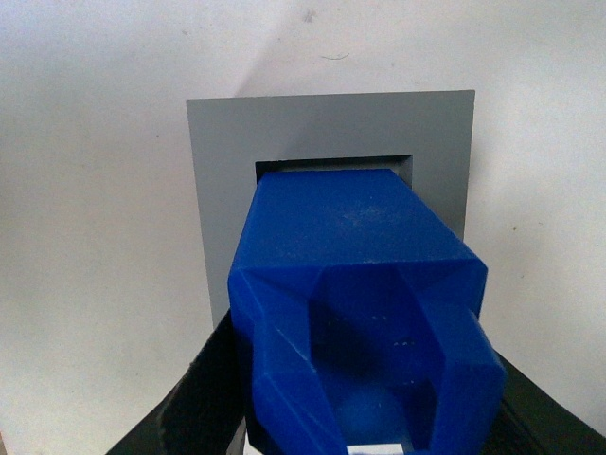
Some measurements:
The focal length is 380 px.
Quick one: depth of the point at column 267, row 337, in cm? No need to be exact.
About 6 cm.
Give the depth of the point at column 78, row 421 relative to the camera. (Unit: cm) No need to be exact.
I'd estimate 23 cm.
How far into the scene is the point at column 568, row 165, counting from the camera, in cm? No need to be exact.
Close to 22 cm.
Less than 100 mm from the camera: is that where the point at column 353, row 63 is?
No
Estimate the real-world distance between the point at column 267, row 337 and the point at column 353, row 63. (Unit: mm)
About 174 mm apart.
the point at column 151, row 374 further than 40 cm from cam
No
